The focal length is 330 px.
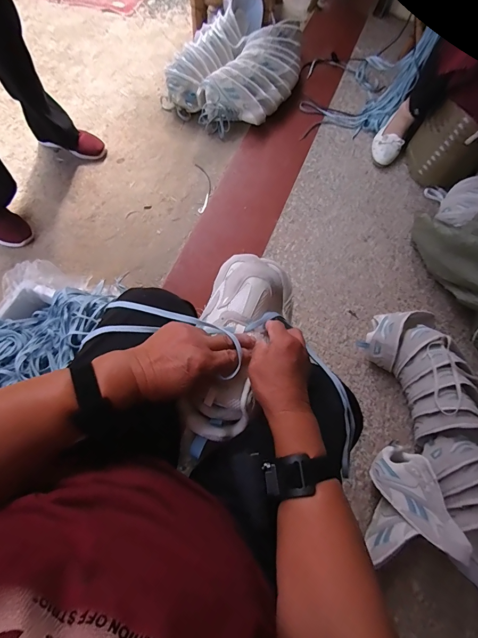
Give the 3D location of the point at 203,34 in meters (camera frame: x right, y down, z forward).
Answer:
(-0.117, -0.920, 1.082)

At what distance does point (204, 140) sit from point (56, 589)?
118.9 centimetres

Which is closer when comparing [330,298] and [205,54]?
[330,298]

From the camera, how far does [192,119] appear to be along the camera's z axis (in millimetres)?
1140

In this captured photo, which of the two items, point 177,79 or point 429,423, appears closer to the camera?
point 429,423

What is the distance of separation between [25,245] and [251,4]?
1.104m

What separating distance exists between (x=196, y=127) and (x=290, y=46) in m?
0.404

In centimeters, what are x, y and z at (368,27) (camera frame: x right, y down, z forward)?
(51.4, -115.4, 131.9)

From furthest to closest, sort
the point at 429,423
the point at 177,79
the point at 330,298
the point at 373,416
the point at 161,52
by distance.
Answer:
the point at 161,52
the point at 177,79
the point at 330,298
the point at 373,416
the point at 429,423

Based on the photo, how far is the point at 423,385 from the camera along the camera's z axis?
79.0cm

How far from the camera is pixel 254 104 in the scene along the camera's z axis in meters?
1.032

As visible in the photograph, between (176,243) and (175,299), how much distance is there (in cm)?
52.5

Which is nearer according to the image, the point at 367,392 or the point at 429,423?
the point at 429,423

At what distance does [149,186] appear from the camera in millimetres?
1058

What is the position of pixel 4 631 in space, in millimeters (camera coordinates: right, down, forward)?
(-119, 159, 171)

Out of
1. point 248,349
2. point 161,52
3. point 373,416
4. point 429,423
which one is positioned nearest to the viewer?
point 248,349

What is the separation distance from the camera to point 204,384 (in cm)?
38.3

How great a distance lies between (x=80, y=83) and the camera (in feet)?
3.992

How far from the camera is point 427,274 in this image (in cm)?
100.6

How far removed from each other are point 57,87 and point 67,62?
0.118 metres

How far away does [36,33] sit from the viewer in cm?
128.1

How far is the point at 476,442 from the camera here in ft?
2.475

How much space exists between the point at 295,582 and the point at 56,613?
0.181 metres
